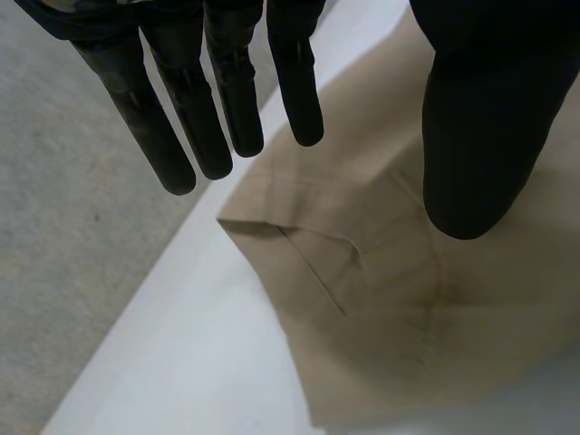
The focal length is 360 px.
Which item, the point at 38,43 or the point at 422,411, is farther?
the point at 38,43

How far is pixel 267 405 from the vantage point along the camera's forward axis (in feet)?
0.596

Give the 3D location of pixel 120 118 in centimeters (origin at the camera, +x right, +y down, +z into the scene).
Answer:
(-23.1, -13.8, 47.7)

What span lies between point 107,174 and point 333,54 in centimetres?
33.7

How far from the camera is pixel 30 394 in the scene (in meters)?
0.449

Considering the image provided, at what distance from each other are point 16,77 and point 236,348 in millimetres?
430

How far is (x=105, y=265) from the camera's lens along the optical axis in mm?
481

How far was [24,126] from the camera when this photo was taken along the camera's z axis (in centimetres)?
42.7

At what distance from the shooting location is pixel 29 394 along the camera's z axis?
0.448 meters

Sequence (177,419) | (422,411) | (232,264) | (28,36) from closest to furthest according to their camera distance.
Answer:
1. (422,411)
2. (177,419)
3. (232,264)
4. (28,36)

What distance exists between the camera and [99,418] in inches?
13.28

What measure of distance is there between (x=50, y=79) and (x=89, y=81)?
0.042 m

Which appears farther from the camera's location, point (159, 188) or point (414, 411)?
point (159, 188)

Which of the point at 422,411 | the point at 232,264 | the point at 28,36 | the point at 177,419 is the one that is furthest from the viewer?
the point at 28,36

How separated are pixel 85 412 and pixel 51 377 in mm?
127

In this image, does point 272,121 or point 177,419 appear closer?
point 177,419

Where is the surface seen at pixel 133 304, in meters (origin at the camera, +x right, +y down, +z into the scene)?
(-0.209, 0.112, 0.471)

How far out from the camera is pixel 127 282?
49.5 centimetres

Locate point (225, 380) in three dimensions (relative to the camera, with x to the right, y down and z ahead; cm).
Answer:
(-4.1, 10.0, 22.2)

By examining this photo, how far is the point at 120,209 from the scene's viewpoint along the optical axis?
0.486 m

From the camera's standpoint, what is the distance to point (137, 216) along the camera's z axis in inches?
19.54

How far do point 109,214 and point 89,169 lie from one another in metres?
0.064

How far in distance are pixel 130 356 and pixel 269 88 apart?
439 mm
